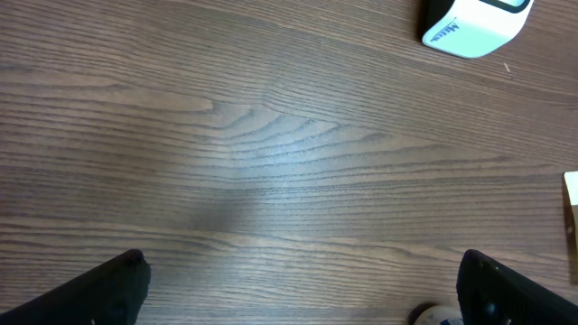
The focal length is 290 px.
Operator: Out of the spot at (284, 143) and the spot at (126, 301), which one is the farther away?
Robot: the spot at (284, 143)
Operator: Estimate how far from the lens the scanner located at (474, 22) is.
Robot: approximately 29.4 centimetres
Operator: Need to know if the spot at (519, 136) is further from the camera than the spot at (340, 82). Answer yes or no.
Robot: yes
